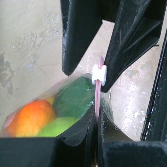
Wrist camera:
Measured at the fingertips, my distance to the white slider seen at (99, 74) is 45 mm.
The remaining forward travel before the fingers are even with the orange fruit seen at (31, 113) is 29 mm.
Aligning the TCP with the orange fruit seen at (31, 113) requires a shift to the left.
